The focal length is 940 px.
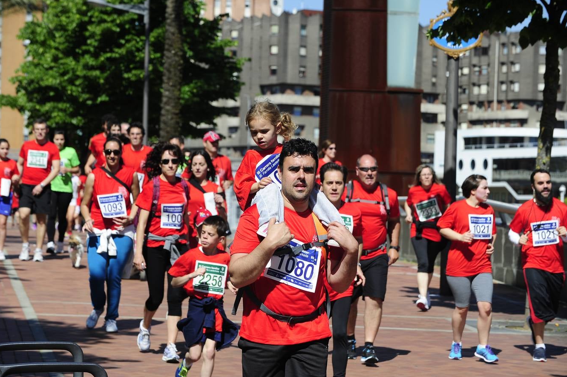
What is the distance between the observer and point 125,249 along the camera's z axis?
383 inches

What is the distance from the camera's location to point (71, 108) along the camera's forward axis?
43.7 meters

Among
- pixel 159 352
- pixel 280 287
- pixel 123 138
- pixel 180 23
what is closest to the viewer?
pixel 280 287

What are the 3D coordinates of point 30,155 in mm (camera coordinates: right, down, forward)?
(-4140, -547, 15373)

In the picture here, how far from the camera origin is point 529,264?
31.7 feet

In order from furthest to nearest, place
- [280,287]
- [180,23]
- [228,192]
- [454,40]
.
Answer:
[228,192]
[180,23]
[454,40]
[280,287]

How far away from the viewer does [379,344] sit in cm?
992

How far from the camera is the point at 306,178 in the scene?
14.2 ft

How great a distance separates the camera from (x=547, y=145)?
11.5 m

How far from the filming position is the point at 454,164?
14.7 meters

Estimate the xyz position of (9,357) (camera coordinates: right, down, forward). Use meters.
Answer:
(-2.28, 1.41, 7.81)

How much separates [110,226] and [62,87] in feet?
117

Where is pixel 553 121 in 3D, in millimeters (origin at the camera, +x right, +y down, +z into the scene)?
(3317, -819, 11542)

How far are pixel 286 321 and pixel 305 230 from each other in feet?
1.45

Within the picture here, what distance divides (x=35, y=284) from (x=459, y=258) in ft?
20.8

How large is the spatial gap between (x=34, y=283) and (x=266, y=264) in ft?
31.3

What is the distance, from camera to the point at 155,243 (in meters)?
8.95

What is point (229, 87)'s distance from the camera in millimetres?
44753

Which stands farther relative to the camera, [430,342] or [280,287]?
[430,342]

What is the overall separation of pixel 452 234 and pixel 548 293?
4.00 feet

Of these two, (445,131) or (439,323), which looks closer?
(439,323)

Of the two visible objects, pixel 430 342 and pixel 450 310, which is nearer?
pixel 430 342

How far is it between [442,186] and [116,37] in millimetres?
31600
